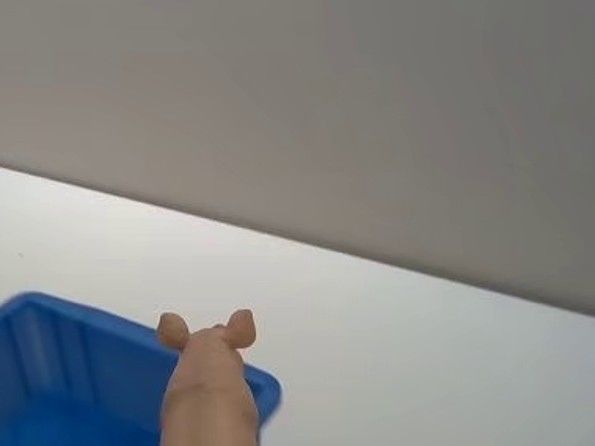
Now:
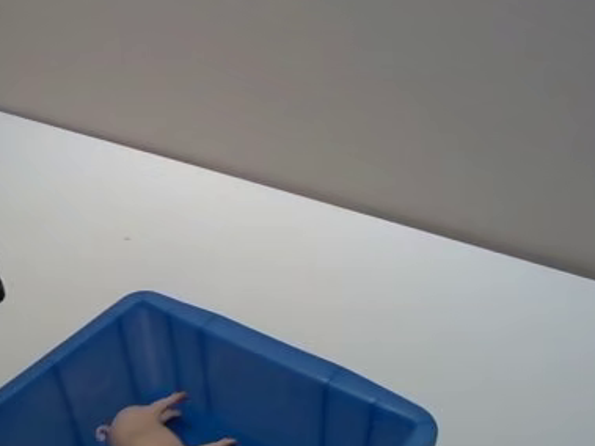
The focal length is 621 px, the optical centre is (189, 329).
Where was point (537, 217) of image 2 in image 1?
[384, 226]
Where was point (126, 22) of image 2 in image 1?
[17, 55]
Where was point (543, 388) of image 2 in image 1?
[388, 368]
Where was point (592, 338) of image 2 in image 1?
[429, 325]
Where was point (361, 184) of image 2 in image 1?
[237, 202]
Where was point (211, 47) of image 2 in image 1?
[97, 79]
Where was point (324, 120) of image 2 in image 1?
[201, 144]
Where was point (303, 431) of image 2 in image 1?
hidden
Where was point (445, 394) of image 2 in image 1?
[306, 377]
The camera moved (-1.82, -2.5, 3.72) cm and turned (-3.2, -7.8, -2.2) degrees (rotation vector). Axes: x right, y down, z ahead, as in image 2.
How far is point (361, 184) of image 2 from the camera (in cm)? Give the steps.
In image 1: (237, 202)
Lens distortion: small
With the camera's turn undone = (237, 202) rotated by (3.2, 7.8, 2.2) degrees = (330, 166)
Parallax in x = 330 - 361 = -31 px
Pixels from centre = 330 - 189 = 141 px
Depth = (focal length × move right - pixels from centre × move ahead) / parallax = (621 × (-1.82) - 141 × 3.72) / (-31) = (-1130.22 - 524.52) / (-31) = -1654.74 / (-31) = 53.4 cm
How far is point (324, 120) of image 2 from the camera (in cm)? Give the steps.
In image 1: (201, 144)
Lens distortion: small
With the camera's turn undone = (201, 144) rotated by (3.2, 7.8, 2.2) degrees = (295, 105)
Parallax in x = 295 - 324 = -29 px
Pixels from centre = 295 - 189 = 106 px
Depth = (focal length × move right - pixels from centre × move ahead) / parallax = (621 × (-1.82) - 106 × 3.72) / (-29) = (-1130.22 - 394.32) / (-29) = -1524.54 / (-29) = 52.6 cm
